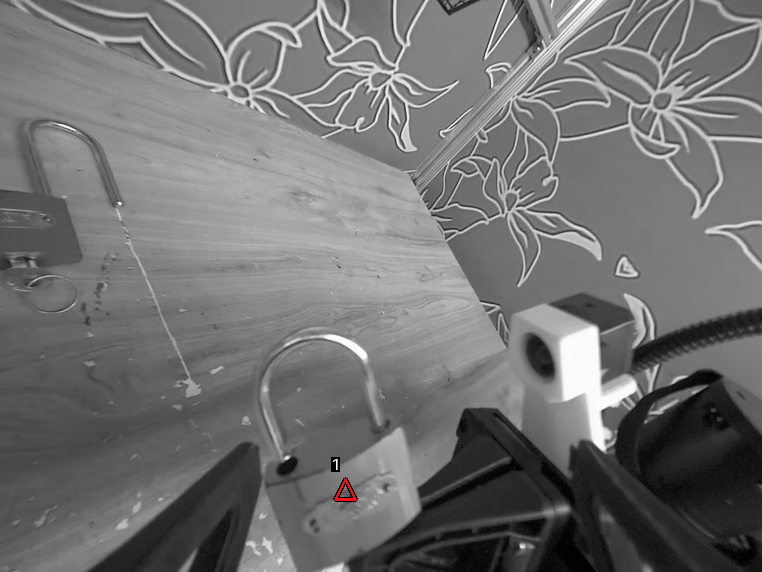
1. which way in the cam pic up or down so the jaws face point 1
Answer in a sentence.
From the wrist cam's viewpoint, getting the tool on point 1 means going down.
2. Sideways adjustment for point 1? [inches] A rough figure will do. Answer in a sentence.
The sideways correction needed to align the end effector with point 1 is 1 inch to the left.
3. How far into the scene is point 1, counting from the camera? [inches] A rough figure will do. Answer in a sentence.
The camera is separated from point 1 by 4 inches.
